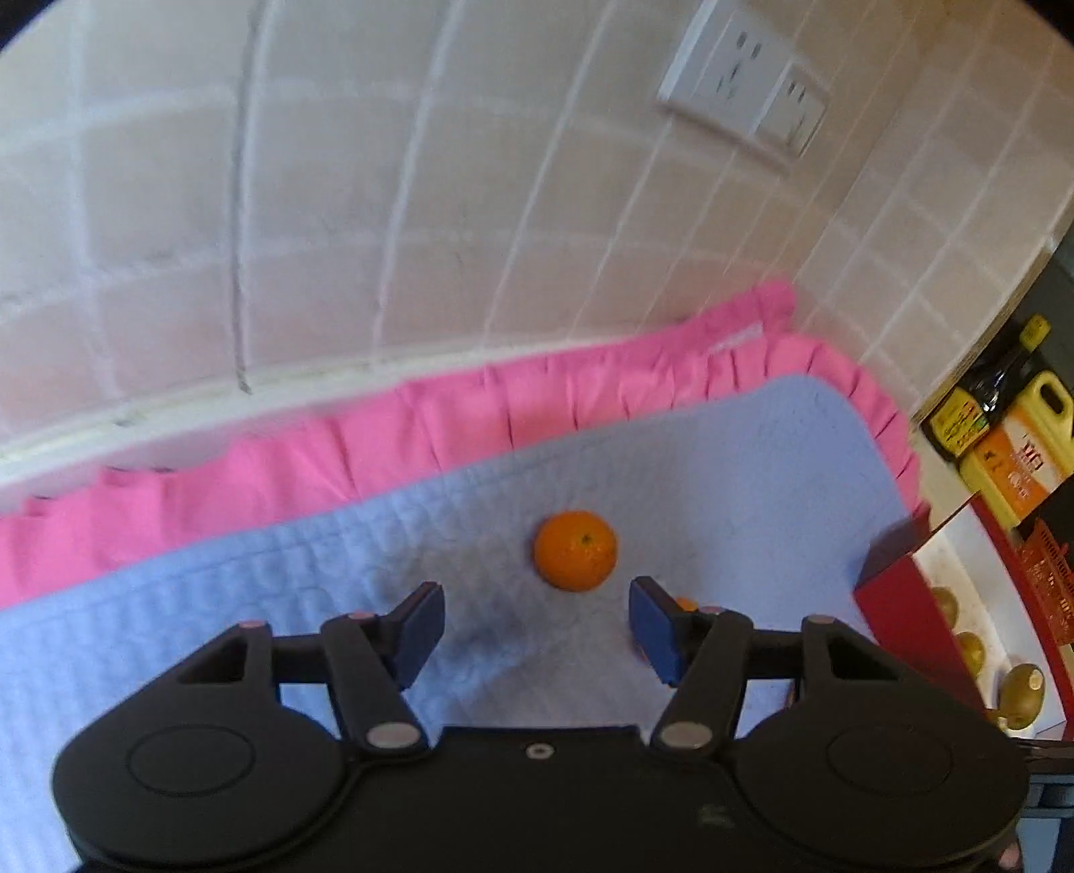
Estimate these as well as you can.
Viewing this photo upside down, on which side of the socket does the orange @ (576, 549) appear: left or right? Right.
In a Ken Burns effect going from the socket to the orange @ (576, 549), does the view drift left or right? Left.
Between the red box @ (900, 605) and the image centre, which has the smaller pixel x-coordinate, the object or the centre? The centre.
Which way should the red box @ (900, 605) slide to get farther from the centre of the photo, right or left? Right.
